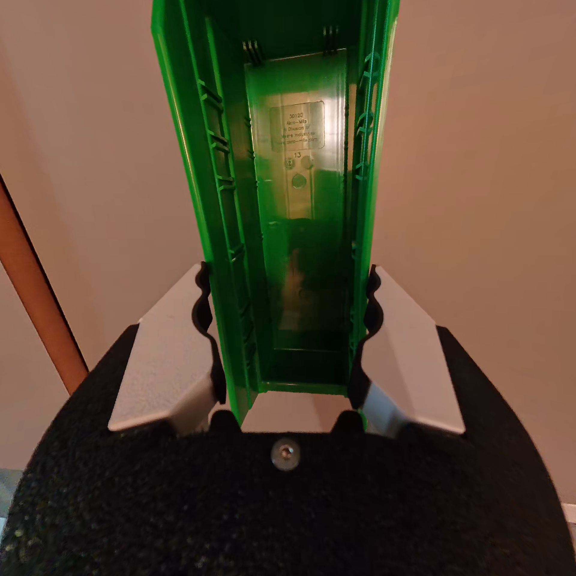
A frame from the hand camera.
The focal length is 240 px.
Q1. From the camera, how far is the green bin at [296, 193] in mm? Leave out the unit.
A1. 190

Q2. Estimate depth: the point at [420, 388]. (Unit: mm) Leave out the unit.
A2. 67

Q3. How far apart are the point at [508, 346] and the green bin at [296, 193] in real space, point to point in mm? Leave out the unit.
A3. 268

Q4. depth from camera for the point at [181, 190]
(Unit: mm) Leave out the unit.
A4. 227

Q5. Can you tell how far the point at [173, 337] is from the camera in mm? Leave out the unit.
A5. 83

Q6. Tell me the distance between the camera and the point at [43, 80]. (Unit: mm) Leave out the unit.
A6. 204

